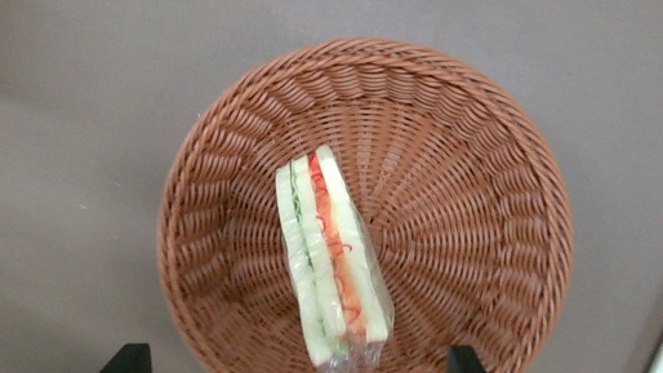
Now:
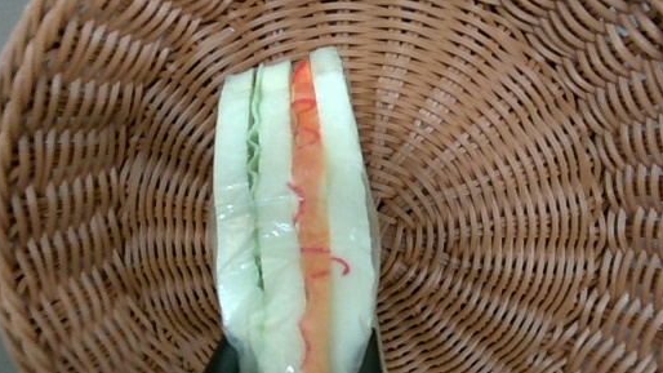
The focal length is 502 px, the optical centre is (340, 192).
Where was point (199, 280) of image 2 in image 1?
[277, 284]
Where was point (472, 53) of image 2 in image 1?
[404, 130]
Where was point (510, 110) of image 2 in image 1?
[430, 156]
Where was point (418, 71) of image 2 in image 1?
[377, 145]
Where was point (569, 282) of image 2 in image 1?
[487, 244]
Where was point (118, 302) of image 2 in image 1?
[232, 306]
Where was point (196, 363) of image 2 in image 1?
[282, 337]
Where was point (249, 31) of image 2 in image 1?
[283, 141]
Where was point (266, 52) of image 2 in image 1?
[294, 150]
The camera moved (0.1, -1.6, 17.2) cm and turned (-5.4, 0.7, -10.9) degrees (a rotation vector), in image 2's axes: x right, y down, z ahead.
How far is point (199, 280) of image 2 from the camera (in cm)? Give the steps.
Same point in image 1: (277, 284)
Lens distortion: small
Without the rotation = (277, 284) rotated by (5.4, -0.7, 10.9) degrees = (260, 222)
Shift in x = 260 − 199 = 61 px
Pixels from centre = 260 − 340 = -80 px
Depth = (focal length × move right − pixels from centre × move ahead) ÷ shift = (502 × 0.1 − (-80) × 17.2) ÷ 61 = (50.2 − (-1376)) ÷ 61 = 1426.2 ÷ 61 = 23.4 cm
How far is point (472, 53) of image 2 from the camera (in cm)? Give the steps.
Same point in image 1: (404, 130)
Lens distortion: small
Without the rotation = (404, 130) rotated by (5.4, -0.7, 10.9) degrees = (414, 95)
Shift in x = 414 − 472 = -58 px
Pixels from centre = 414 − 340 = 74 px
Depth = (focal length × move right − pixels from centre × move ahead) ÷ shift = (502 × 0.1 − 74 × 17.2) ÷ (-58) = (50.2 − 1272.8) ÷ (-58) = -1222.6 ÷ (-58) = 21.1 cm
